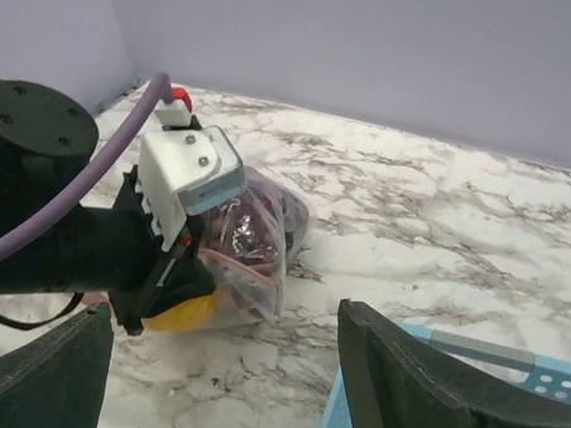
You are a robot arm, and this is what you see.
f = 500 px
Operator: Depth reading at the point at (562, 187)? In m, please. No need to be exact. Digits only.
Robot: 0.68
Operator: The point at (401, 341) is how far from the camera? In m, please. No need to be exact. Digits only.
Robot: 0.11
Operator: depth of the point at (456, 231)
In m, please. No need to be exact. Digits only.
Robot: 0.63
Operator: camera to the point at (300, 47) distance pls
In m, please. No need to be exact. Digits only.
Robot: 0.82
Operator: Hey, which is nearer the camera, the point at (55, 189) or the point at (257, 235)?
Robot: point at (55, 189)
